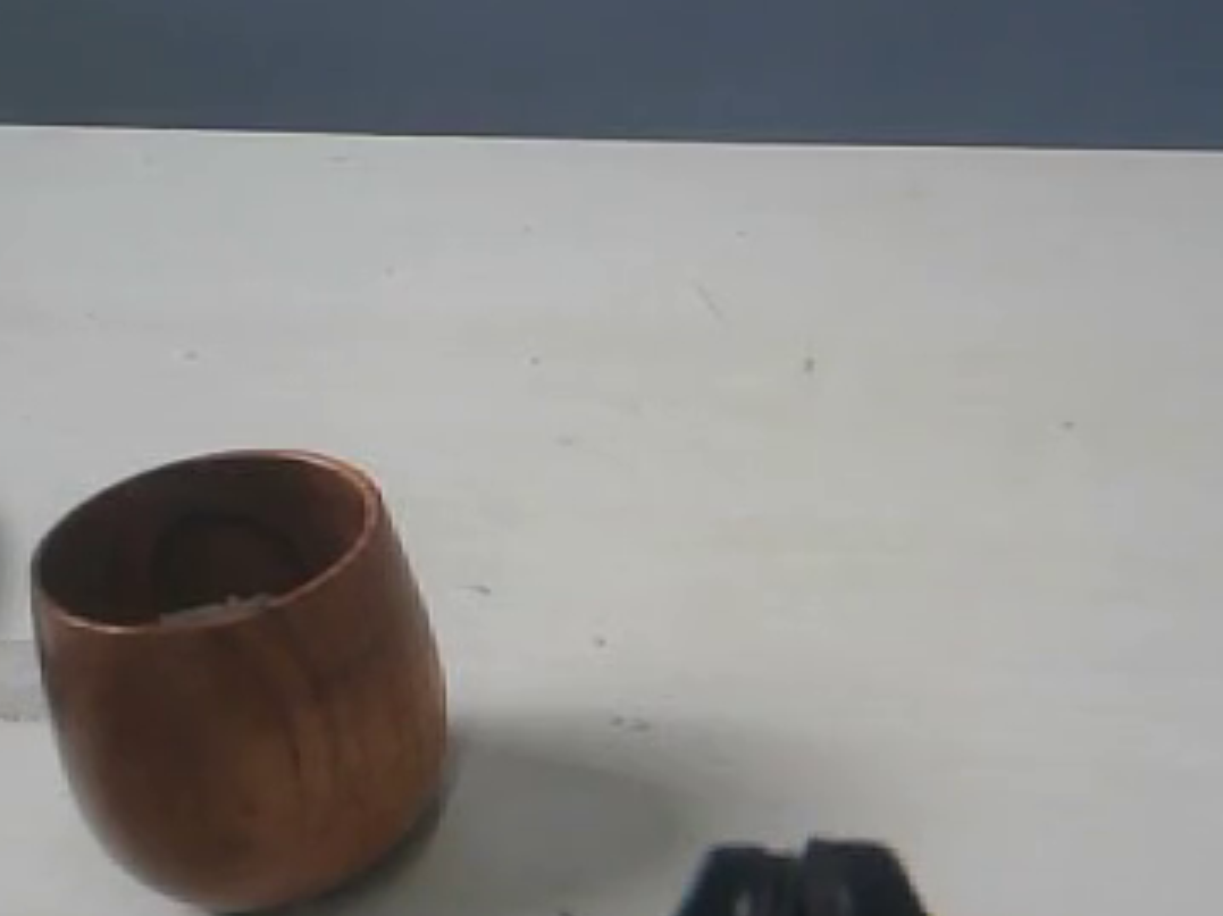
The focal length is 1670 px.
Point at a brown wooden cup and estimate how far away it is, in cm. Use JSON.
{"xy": [246, 689], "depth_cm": 30.8}
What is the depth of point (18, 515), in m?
0.480
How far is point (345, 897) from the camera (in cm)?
35.5
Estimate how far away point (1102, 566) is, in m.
0.444
